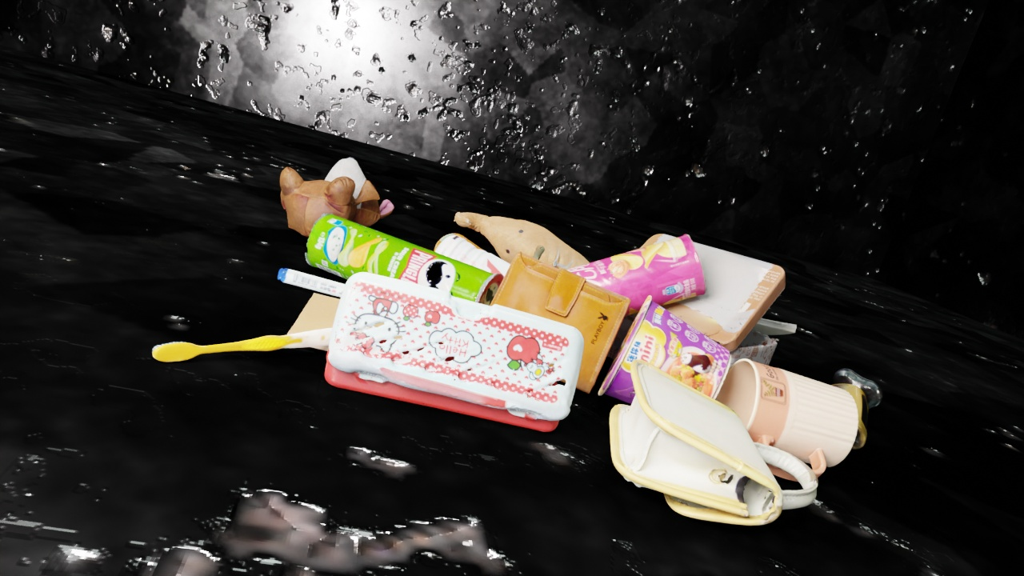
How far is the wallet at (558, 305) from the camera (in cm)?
75.3
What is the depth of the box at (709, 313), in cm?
85.8
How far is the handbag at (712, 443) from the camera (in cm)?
59.0
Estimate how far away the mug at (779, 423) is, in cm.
69.5
